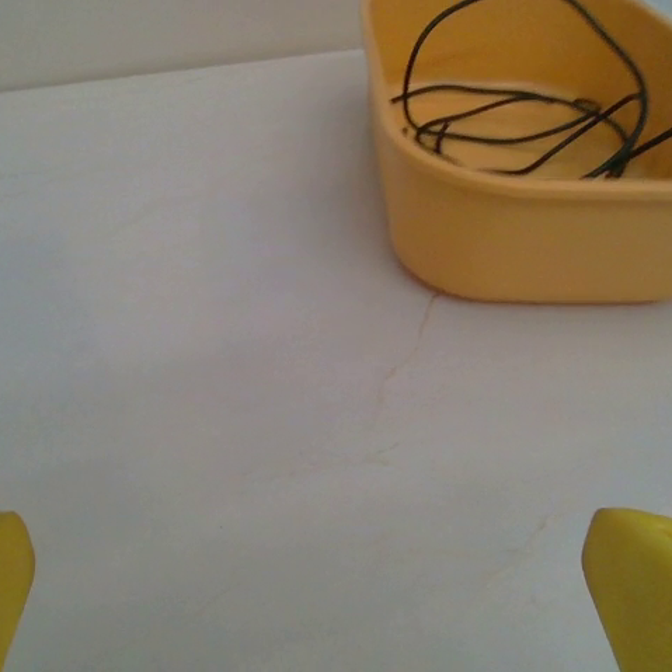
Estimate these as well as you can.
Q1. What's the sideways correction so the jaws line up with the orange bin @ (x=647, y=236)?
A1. Approximately 12.1 centimeters to the right.

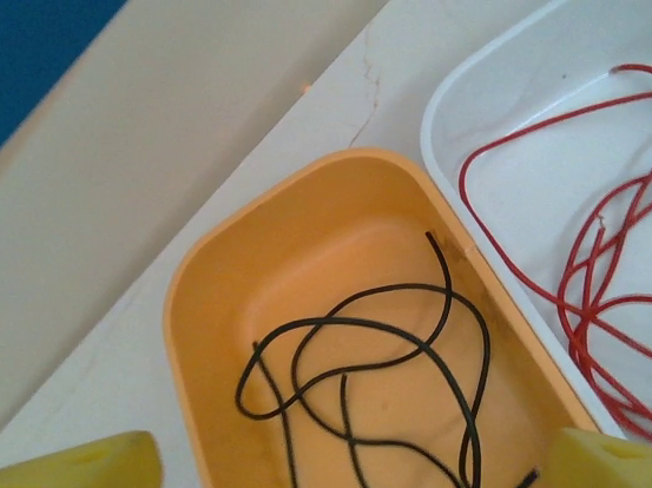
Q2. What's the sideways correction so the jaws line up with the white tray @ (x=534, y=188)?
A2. Approximately 10.6 centimeters to the right.

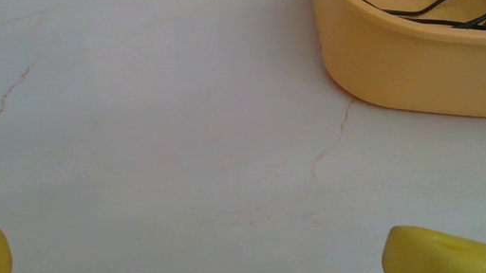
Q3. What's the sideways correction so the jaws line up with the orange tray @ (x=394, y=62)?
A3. Approximately 10.0 centimeters to the right.

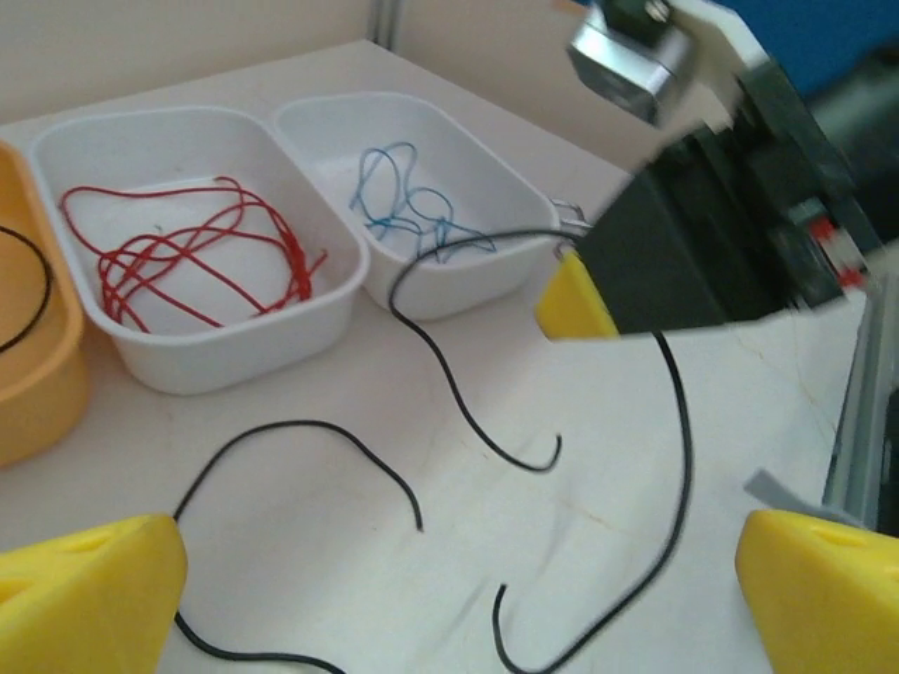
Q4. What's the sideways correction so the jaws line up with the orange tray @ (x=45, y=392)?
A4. Approximately 19.4 centimeters to the left.

